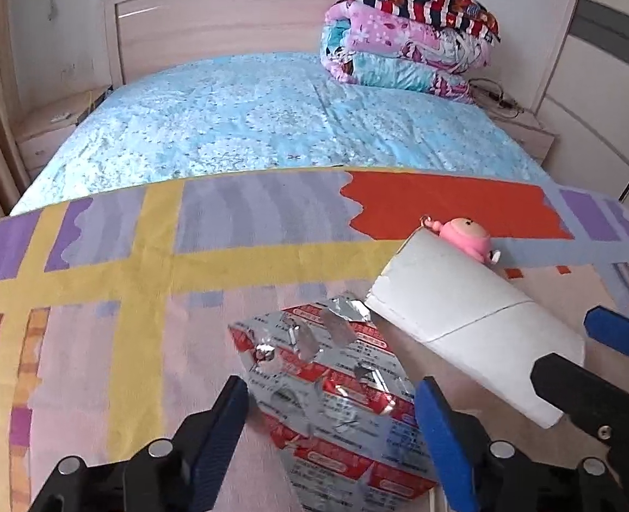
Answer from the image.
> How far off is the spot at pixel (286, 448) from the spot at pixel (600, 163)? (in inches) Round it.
approx. 79 in
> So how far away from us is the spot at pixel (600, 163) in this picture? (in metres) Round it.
approx. 1.25 m
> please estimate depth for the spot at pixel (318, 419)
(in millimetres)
approx. 111 mm
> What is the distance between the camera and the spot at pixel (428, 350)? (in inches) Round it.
approx. 5 in
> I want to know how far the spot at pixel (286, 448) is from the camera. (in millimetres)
approx. 104 mm
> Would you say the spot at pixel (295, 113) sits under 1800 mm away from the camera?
yes
